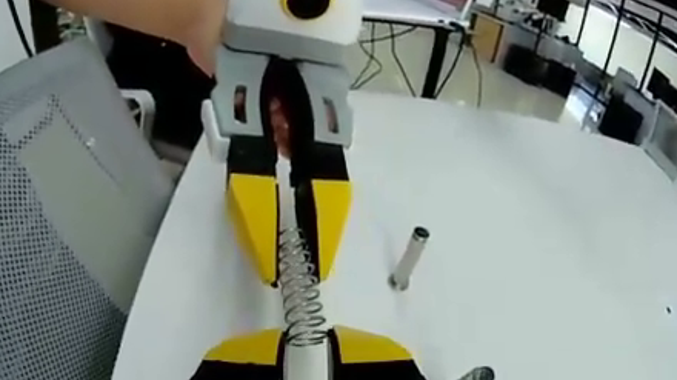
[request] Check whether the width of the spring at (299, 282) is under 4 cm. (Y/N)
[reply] Y
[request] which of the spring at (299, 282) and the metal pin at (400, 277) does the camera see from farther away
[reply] The metal pin
